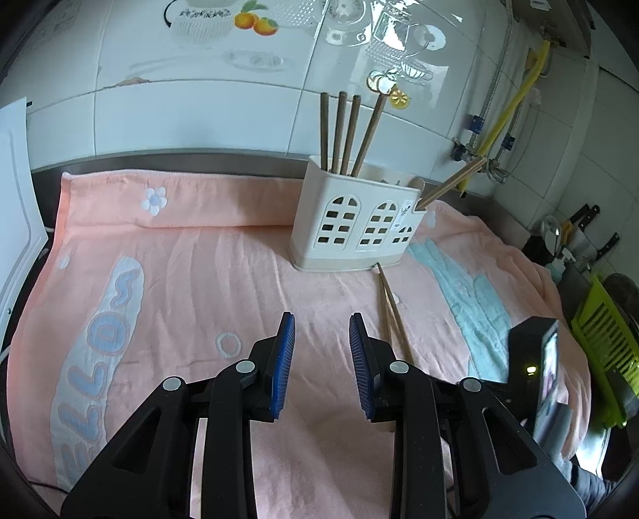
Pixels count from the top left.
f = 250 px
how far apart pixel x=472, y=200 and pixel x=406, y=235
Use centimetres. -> Around 36.3 cm.
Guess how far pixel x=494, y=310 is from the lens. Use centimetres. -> That's 37.9 cm.
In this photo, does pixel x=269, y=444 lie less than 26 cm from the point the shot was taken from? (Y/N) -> Y.
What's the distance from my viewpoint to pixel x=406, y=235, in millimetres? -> Somewhere near 371 mm.
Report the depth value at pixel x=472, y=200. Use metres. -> Roughly 0.571 m.
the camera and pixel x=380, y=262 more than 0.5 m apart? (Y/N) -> N.
